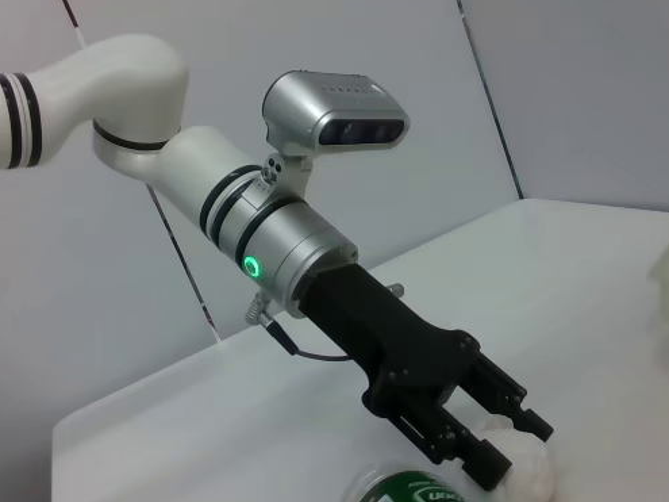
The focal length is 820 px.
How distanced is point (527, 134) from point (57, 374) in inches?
22.63

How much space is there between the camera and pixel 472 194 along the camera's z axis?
0.984m

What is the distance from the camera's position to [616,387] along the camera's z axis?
50.8cm

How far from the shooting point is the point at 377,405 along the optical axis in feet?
1.418

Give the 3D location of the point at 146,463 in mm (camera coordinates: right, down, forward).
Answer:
(-151, 171, 664)

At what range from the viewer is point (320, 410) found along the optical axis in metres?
0.635

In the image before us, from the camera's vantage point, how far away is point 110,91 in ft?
1.600

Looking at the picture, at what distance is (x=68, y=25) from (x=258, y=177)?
0.417m

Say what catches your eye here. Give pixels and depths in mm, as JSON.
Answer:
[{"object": "paper ball", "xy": [526, 483], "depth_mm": 412}]

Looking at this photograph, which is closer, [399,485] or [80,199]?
[399,485]

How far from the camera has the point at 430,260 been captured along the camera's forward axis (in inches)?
35.42

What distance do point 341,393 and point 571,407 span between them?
0.205 meters

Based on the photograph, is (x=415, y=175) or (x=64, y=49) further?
(x=415, y=175)

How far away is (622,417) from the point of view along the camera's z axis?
0.475m

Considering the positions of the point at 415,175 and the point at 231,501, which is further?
the point at 415,175

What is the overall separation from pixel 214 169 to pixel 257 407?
0.830 feet

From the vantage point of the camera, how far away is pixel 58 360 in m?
0.857

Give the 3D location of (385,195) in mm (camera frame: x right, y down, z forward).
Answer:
(60, -65, 950)
